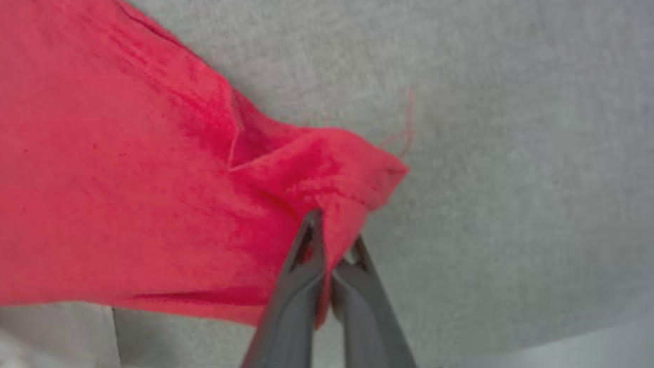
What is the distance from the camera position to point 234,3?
0.473ft

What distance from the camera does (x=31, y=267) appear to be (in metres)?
0.15

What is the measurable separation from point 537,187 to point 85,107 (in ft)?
0.63

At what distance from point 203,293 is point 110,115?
0.09 meters

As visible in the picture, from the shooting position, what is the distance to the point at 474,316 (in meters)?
0.15

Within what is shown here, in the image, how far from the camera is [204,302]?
14.6 centimetres

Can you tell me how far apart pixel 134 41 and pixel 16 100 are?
0.06 metres

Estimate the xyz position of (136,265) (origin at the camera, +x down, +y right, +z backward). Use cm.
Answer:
(3.6, -8.4, -15.0)

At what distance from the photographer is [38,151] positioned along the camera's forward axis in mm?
151

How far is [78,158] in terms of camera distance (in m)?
0.15

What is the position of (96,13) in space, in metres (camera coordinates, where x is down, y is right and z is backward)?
(-0.072, -0.098, -0.146)

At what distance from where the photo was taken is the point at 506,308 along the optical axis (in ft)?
0.48

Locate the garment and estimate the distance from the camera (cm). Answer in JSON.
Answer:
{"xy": [50, 161], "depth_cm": 15.2}

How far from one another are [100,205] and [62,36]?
2.95 inches

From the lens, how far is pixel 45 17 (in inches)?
5.83
